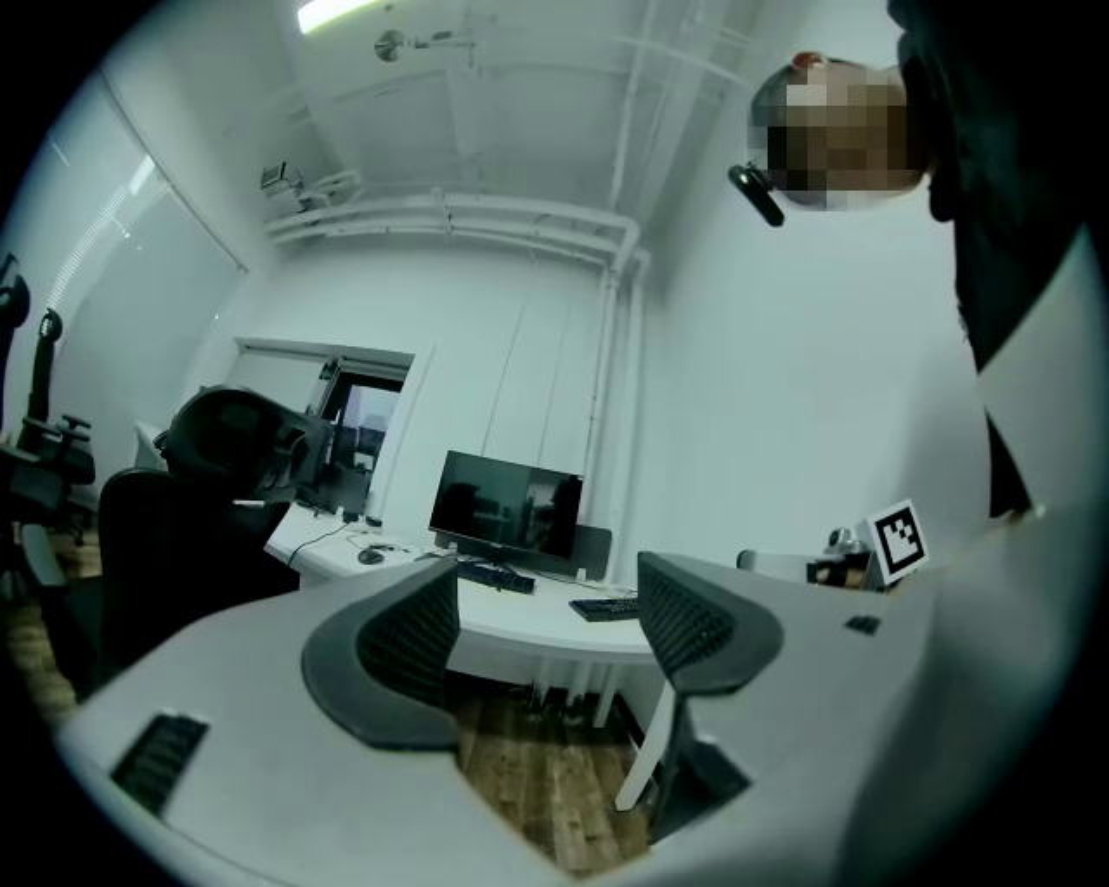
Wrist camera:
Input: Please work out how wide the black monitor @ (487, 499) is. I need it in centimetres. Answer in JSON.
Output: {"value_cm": 34.6}
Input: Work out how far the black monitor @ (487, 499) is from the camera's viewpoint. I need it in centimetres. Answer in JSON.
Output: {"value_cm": 107.5}
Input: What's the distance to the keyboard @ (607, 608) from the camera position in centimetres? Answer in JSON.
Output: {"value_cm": 72.8}
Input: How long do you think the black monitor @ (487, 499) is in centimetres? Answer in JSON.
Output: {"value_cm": 60.7}
